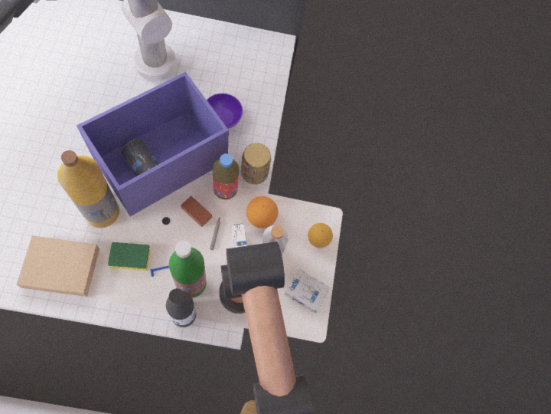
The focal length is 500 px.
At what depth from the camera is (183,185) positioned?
4.404ft

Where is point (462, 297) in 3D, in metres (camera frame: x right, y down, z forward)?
(0.729, 0.353, 1.955)

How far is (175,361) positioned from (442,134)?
1463 mm

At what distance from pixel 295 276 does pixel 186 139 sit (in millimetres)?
488

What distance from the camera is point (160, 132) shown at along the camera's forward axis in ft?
4.590

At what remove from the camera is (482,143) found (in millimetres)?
2226

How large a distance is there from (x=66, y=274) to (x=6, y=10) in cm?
59.4

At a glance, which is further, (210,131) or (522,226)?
(522,226)

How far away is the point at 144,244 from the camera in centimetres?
125.4

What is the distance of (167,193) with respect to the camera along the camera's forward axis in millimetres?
1328

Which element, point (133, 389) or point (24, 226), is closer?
point (24, 226)

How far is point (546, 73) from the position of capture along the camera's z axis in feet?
7.913

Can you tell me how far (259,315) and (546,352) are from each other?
1.591m

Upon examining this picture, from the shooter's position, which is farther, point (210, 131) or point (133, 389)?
point (133, 389)

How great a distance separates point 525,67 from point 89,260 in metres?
2.190

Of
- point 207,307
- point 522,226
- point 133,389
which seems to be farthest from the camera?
point 522,226

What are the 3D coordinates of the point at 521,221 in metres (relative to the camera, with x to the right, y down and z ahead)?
(1.034, 0.059, 2.105)

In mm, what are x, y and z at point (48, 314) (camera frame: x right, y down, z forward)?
(-537, 254, 1197)

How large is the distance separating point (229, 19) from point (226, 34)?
4.7 centimetres

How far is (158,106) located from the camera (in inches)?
52.14

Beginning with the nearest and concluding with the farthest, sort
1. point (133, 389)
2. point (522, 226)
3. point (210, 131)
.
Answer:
point (210, 131), point (133, 389), point (522, 226)

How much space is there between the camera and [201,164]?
130.4 centimetres

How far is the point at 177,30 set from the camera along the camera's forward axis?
1.535 metres
